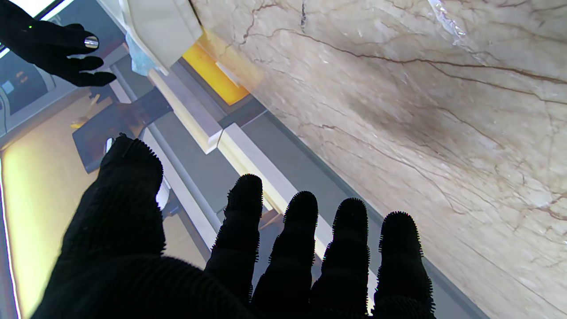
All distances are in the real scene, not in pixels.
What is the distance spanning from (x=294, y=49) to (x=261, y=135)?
28.7 cm

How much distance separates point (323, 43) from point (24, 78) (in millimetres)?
1092

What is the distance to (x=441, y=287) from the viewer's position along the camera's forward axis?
0.370 meters

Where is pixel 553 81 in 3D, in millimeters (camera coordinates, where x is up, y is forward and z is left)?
(38, 104, -122)

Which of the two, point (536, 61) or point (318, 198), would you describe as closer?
point (536, 61)

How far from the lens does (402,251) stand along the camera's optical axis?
108 mm

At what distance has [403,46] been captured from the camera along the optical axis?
156mm

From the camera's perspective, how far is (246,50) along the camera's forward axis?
0.414 metres

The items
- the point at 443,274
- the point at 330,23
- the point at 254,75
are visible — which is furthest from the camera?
the point at 254,75

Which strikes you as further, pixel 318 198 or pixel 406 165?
pixel 318 198

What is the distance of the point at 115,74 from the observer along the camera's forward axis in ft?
2.384

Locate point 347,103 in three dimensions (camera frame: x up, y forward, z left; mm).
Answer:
(70, 263, -76)

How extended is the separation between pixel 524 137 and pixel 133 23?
53.3cm

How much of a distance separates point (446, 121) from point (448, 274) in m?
0.302

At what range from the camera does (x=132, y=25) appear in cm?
41.6

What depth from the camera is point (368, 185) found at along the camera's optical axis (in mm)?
384

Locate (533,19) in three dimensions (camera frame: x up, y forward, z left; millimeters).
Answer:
(60, 95, -104)

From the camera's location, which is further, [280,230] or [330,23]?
[280,230]

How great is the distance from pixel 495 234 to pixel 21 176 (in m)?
0.947

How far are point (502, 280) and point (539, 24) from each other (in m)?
0.272

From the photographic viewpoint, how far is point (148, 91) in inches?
26.38

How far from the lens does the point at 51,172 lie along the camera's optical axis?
0.603 metres

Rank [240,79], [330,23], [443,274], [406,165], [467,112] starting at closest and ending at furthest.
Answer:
[467,112]
[330,23]
[406,165]
[443,274]
[240,79]
